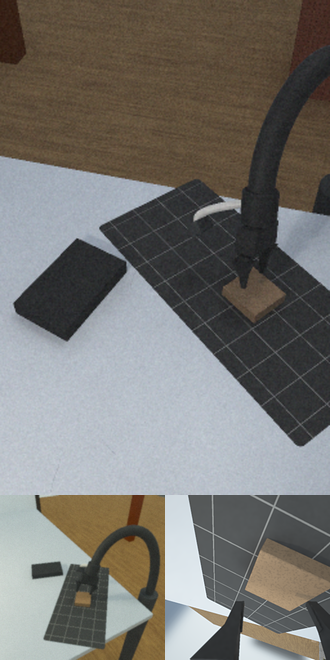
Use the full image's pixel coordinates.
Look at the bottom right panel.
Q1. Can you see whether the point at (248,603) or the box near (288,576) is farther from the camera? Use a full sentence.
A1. Comparing the box near (288,576) and the point at (248,603), the more distant object is the point at (248,603).

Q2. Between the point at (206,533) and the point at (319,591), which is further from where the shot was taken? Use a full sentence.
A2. Comparing how far the point at (319,591) and the point at (206,533) are from the camera, the farther is the point at (206,533).

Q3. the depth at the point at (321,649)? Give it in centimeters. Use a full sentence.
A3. Seen from the camera, the point at (321,649) lies at a depth of 97.9 centimetres.

